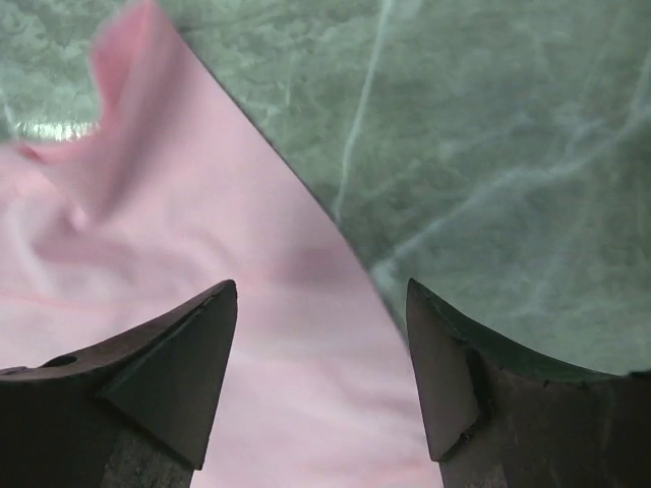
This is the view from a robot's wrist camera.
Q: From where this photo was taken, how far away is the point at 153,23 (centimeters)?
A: About 16.1 cm
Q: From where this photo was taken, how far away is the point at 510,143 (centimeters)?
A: About 17.8 cm
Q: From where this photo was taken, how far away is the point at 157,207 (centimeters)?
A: About 18.1 cm
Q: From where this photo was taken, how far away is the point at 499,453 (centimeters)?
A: About 6.6 cm
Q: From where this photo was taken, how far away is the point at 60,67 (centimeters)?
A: About 16.4 cm
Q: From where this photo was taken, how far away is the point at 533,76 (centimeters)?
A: About 17.1 cm
